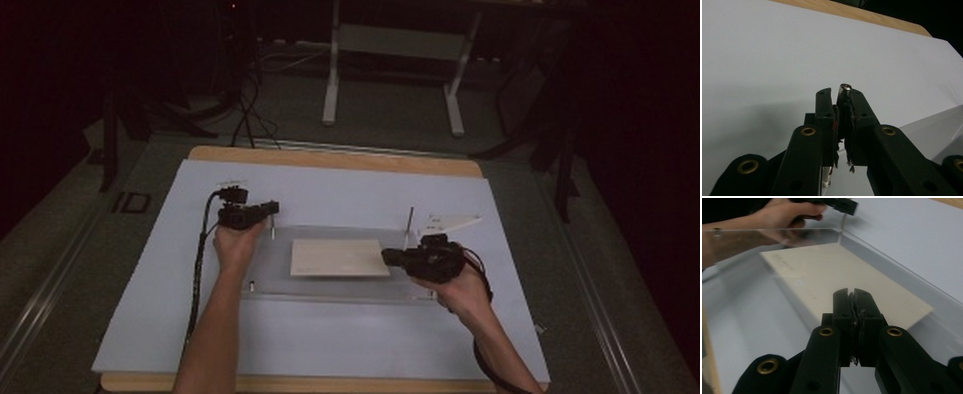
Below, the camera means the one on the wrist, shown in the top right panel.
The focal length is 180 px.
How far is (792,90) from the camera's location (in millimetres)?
150

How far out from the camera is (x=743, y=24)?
0.532 ft

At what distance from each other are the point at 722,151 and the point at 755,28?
12.2cm

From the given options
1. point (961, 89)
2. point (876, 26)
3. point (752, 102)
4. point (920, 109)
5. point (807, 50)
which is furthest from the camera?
point (961, 89)

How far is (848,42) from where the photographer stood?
243 millimetres

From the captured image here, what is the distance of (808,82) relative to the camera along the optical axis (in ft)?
0.539

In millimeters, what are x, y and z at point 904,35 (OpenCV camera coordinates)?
(148, -129, 375)

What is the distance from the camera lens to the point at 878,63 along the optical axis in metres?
0.252

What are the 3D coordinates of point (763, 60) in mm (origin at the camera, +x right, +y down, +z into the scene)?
(-61, -33, 151)

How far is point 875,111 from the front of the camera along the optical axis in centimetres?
19.0

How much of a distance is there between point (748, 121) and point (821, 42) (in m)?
0.131

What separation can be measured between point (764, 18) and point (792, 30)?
0.102 ft

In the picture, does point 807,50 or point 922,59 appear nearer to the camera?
point 807,50

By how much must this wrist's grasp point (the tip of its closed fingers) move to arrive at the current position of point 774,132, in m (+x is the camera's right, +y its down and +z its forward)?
(-0.042, 0.017, 0.008)

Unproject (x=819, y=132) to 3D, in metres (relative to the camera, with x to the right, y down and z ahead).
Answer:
(-0.005, 0.014, 0.072)

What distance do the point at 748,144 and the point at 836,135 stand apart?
60mm

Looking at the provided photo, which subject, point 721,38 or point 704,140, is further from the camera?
point 721,38

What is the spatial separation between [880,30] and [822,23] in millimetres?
134

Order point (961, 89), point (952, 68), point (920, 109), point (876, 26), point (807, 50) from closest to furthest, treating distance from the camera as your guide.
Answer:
point (807, 50) < point (920, 109) < point (876, 26) < point (961, 89) < point (952, 68)

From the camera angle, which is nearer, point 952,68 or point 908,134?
point 908,134

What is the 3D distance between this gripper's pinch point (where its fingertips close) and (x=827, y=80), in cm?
7.0

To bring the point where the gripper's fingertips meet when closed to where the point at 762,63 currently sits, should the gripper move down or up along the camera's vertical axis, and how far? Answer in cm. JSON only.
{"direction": "up", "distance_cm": 3.8}

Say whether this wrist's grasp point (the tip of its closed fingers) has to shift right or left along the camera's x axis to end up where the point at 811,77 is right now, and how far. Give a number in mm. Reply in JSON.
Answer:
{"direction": "left", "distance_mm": 22}

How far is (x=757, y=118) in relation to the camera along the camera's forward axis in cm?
12.1

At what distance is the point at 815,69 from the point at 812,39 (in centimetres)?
4.8

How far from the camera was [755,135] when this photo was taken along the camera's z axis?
0.373ft

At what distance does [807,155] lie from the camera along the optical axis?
0.195 ft
